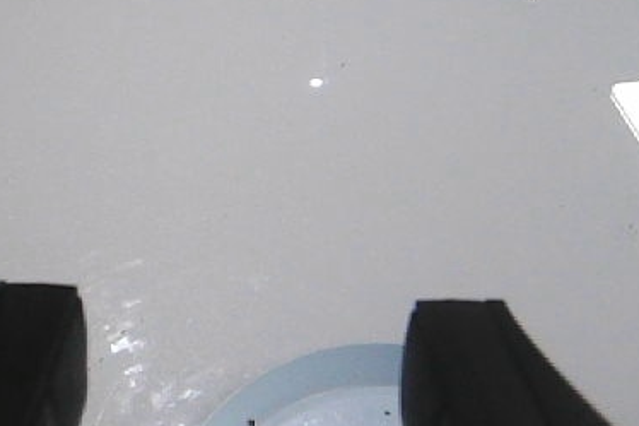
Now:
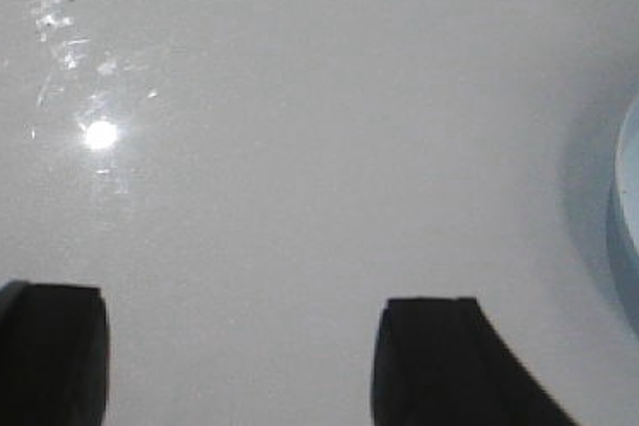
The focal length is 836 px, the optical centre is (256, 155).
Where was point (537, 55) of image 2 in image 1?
[618, 325]
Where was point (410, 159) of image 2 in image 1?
out of view
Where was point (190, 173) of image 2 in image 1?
out of view
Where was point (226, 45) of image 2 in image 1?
[284, 356]
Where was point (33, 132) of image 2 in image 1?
out of view
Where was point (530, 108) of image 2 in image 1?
[625, 386]
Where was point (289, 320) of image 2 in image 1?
out of view
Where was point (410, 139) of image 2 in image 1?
out of view
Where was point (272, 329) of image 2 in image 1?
out of view
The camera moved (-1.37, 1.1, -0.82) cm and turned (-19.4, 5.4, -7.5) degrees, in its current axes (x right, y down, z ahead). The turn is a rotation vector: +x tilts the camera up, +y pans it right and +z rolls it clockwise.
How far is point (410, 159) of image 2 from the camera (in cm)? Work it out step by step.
Same point in image 1: out of view, so can't triangulate
Estimated depth ≈ 39.2 cm
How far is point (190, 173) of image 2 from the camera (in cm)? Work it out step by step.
Same point in image 1: out of view, so can't triangulate
Estimated depth ≈ 37.6 cm
